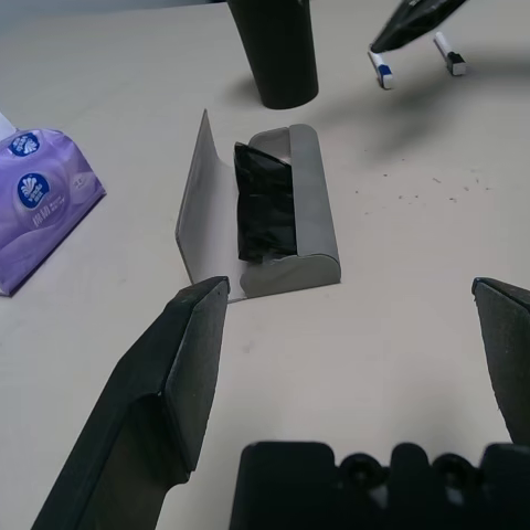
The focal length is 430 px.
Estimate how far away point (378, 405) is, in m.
0.190
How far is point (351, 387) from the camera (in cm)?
19.9
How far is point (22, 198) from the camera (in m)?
0.289
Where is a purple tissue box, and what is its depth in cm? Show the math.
Pixel: (31, 182)
Opposite edges: (35, 130), (35, 267)
Size in pixels = 267 - 130 = 137 px
Actual size ≈ 10.3 cm
Depth = focal length * actual size / size in pixels = 430 * 10.3 / 137 = 32.3 cm
